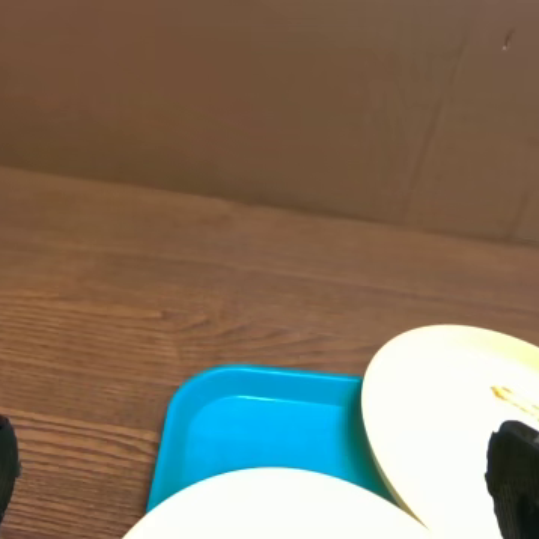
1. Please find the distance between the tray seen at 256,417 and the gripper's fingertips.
0.228 m away.
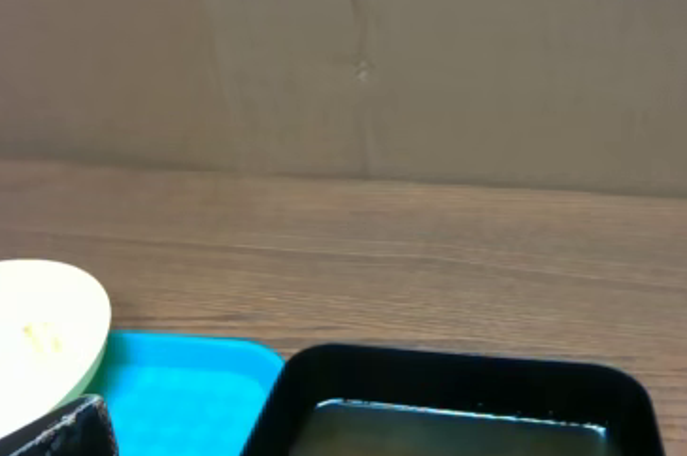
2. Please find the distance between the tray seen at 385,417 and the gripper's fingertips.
0.260 m away.
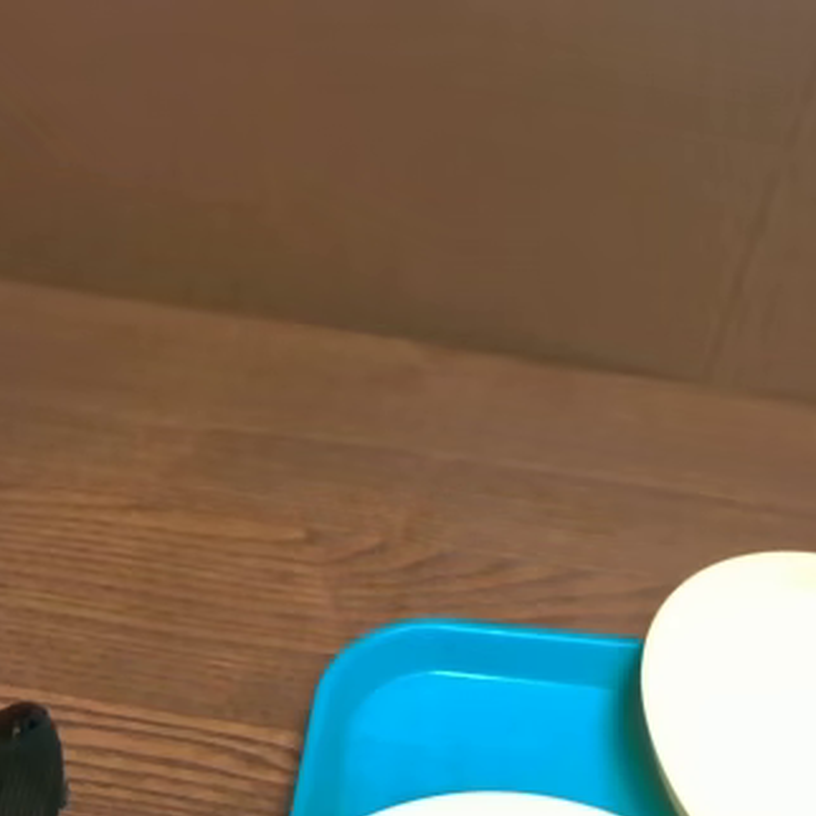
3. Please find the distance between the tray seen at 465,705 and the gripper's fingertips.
0.229 m away.
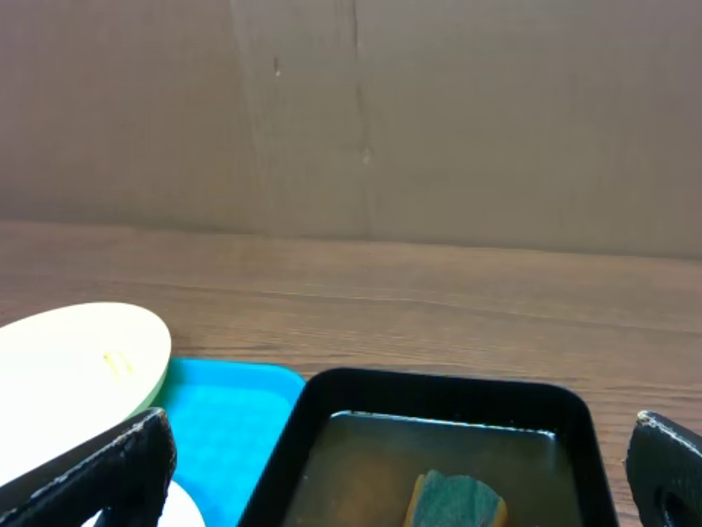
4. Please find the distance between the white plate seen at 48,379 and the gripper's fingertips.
0.404 m away.
